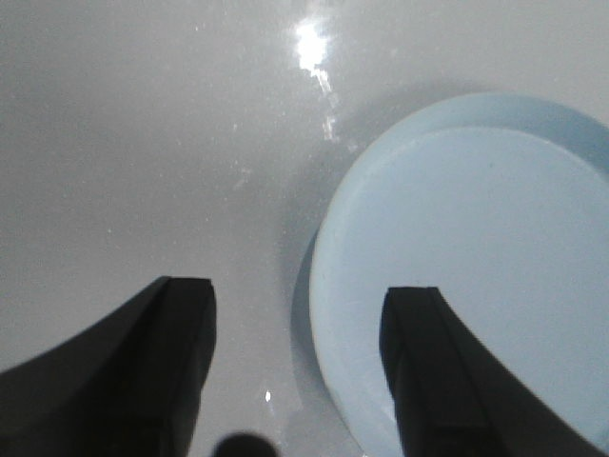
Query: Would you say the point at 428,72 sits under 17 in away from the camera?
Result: yes
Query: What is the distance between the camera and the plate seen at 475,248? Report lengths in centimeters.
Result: roughly 22.6 cm
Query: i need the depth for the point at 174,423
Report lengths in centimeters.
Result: roughly 7.7 cm
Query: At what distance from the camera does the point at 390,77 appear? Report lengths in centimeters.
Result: roughly 23.3 cm
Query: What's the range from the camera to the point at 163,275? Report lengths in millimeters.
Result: roughly 207 mm
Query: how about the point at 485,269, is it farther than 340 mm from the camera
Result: no
